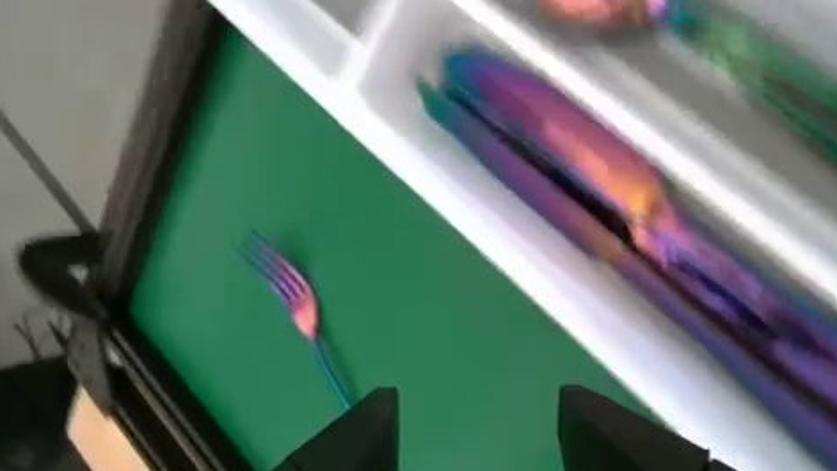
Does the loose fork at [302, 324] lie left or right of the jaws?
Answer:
Left.
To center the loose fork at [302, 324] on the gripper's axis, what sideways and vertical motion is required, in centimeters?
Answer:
Left: 8.6 cm, down: 6.5 cm.
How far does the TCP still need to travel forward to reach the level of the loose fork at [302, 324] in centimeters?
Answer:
About 22.8 cm.
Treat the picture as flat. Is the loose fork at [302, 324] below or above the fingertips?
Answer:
Above.
